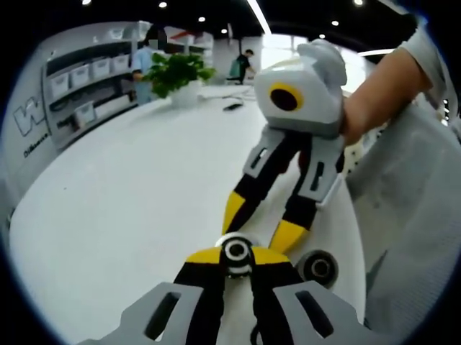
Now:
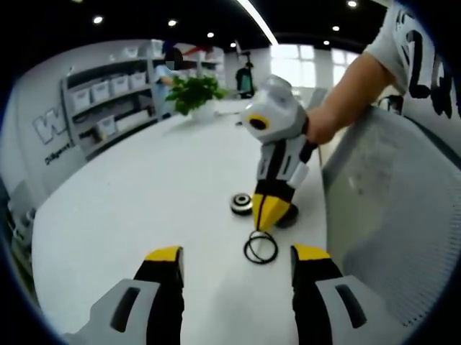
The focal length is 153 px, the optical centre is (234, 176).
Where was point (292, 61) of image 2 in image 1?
[284, 52]
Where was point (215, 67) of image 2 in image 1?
[203, 53]
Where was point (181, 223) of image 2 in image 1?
[141, 281]
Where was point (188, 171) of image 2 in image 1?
[154, 176]
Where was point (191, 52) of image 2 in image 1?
[180, 36]
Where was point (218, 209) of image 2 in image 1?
hidden
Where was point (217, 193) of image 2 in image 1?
[196, 224]
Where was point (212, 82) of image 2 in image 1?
[198, 59]
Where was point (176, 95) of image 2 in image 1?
[155, 74]
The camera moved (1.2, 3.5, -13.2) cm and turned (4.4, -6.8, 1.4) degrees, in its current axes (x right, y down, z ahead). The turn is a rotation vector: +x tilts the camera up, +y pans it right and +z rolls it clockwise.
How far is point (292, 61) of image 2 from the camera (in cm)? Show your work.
Same point in image 1: (284, 52)
Lens distortion: too large to triangulate
Estimated depth ≈ 341.4 cm
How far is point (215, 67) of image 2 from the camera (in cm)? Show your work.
Same point in image 1: (203, 53)
Lens distortion: too large to triangulate
Estimated depth ≈ 346.9 cm
